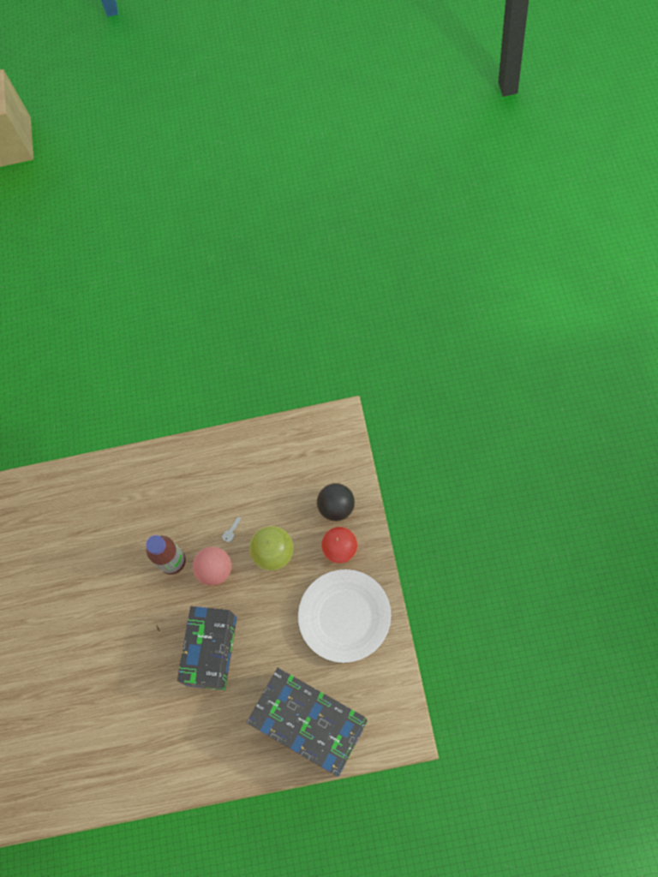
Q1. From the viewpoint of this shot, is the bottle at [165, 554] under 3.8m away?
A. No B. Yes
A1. B

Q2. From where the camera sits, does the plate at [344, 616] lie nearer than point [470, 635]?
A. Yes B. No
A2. A

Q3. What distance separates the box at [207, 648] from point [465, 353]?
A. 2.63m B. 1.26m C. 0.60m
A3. B

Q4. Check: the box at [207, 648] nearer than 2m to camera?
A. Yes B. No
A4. A

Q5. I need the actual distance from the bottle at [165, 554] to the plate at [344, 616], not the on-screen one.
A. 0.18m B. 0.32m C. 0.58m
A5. B

